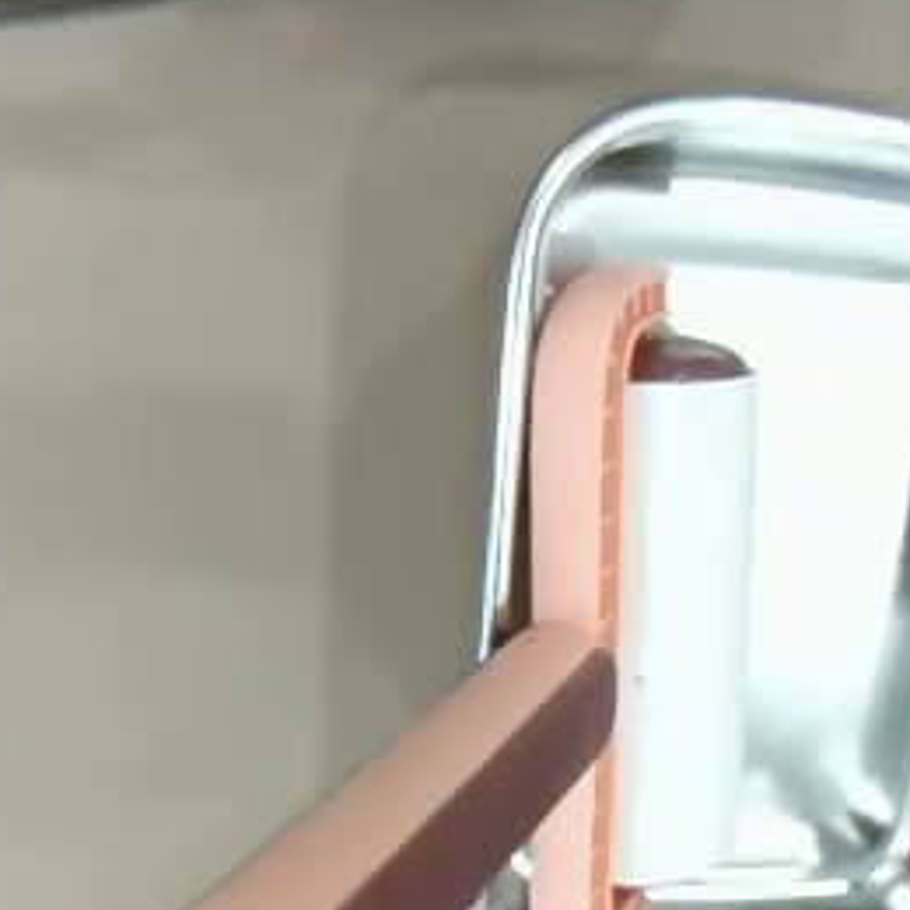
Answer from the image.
(1) Give me the depth of the white cylinder near (x=691, y=400). (Unit: centimeters) Format: JSON
Solution: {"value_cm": 21.1}
(2) Please tell me how long the white cylinder near (x=691, y=400) is. (Unit: centimeters) Format: JSON
Solution: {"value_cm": 10.2}
